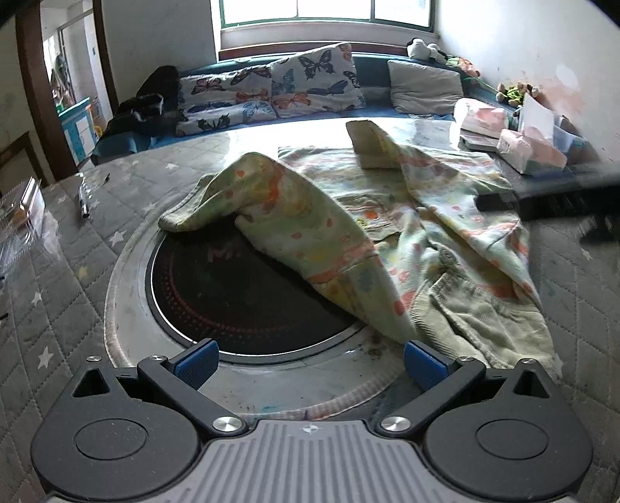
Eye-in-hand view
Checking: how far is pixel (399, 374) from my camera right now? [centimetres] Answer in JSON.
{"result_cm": 17.3}
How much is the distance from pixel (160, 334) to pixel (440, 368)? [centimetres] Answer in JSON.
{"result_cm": 19.6}
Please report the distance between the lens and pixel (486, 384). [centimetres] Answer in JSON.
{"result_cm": 7.8}
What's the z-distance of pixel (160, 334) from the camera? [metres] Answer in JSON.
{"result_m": 0.200}
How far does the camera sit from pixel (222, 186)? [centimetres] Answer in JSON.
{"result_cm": 29.3}
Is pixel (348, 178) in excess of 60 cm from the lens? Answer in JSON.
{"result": false}
